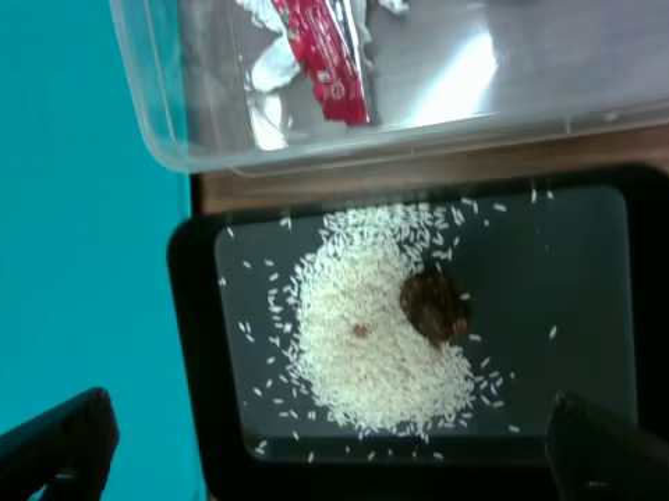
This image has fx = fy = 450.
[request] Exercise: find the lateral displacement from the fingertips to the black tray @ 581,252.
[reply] Right 141 mm
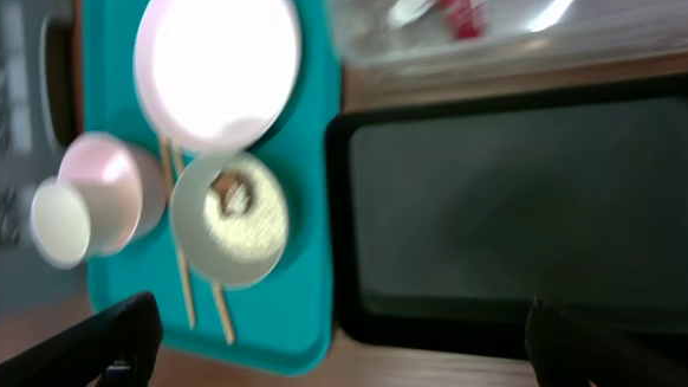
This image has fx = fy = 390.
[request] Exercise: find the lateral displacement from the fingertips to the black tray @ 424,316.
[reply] Right 70 mm
